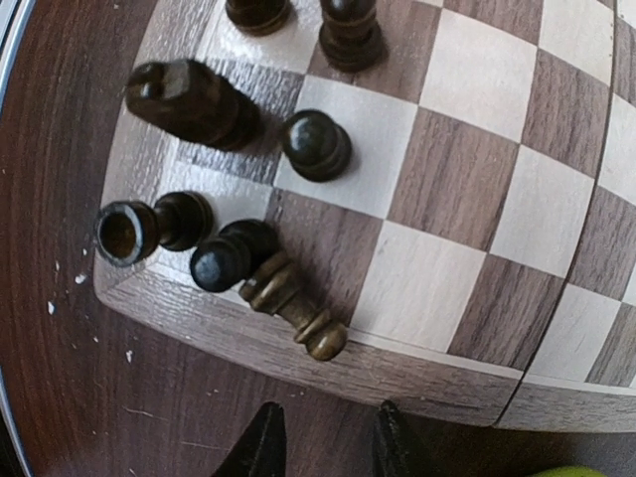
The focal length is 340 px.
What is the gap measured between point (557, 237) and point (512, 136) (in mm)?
31

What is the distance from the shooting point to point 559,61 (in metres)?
0.071

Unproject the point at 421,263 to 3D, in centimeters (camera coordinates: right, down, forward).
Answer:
(2.5, 0.7, 8.4)

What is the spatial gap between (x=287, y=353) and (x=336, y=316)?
0.018 meters

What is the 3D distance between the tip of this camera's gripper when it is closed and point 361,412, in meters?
0.036

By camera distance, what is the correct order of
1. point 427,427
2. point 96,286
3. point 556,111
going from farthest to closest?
point 427,427 → point 96,286 → point 556,111

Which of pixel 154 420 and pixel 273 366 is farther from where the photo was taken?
pixel 154 420

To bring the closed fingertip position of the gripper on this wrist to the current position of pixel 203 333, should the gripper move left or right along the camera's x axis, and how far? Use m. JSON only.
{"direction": "left", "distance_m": 0.037}

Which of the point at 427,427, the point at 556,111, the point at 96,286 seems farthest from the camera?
the point at 427,427

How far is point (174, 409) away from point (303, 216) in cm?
11.4

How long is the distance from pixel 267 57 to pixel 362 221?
0.164 feet

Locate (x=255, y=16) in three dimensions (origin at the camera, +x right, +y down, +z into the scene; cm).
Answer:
(-1.7, -5.4, 7.0)

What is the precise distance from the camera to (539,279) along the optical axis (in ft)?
0.268

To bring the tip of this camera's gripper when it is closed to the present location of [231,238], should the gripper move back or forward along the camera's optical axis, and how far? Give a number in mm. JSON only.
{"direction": "back", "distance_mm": 24}

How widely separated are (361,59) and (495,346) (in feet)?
0.282

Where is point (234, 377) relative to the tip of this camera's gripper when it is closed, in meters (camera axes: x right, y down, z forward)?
(-0.037, 0.002, 0.031)

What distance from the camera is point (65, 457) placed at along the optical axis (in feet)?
0.498

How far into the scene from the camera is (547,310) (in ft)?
0.272

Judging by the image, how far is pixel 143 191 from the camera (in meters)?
0.089

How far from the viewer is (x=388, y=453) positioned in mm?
73

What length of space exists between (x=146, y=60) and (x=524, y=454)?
222 millimetres

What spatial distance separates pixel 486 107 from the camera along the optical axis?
0.251ft

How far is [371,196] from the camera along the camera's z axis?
0.083m

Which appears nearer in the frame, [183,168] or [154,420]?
[183,168]

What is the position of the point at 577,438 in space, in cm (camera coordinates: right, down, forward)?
(13.0, 10.4, 11.6)

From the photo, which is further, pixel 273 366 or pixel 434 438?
pixel 434 438

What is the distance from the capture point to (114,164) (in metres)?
0.088
